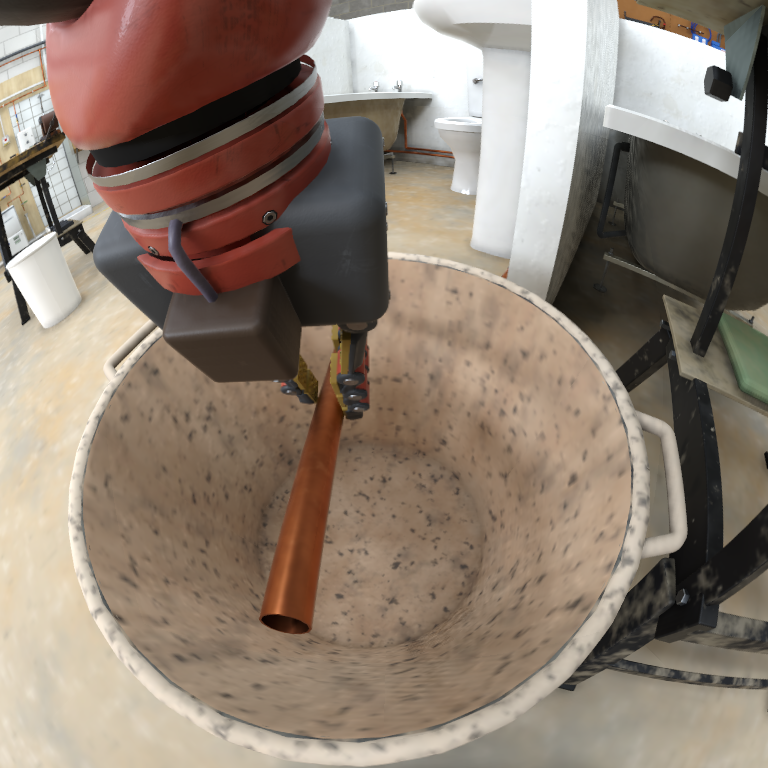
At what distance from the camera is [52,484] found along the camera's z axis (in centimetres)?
54.6

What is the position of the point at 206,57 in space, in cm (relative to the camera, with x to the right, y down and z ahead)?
(-2.6, -4.8, 3.2)

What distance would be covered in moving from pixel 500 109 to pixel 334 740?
1.252 meters

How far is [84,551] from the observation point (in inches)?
6.71

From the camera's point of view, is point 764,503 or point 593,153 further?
point 593,153

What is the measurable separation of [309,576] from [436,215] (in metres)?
1.547

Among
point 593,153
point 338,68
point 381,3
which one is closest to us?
point 593,153

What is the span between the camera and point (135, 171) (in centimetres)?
4.8

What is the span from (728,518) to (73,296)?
2.238 m

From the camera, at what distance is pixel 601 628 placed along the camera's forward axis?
0.444ft

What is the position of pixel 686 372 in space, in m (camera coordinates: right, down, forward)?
(0.372, -0.014, 0.325)

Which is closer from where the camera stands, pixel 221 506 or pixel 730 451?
pixel 221 506

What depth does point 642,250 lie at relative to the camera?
70.3cm

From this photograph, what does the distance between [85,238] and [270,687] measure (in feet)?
6.872

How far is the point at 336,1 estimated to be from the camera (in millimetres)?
3425

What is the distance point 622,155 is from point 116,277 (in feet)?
7.929

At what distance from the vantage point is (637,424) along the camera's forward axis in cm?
22.8

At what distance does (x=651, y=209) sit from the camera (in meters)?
0.557

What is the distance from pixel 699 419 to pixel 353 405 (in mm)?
369

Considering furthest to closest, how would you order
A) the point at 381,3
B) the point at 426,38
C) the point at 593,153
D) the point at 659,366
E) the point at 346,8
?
1. the point at 346,8
2. the point at 381,3
3. the point at 426,38
4. the point at 593,153
5. the point at 659,366

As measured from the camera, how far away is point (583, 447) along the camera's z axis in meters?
0.287

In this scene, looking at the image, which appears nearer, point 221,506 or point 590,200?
point 221,506

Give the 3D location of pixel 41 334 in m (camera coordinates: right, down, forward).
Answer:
(-1.482, -0.214, 1.016)
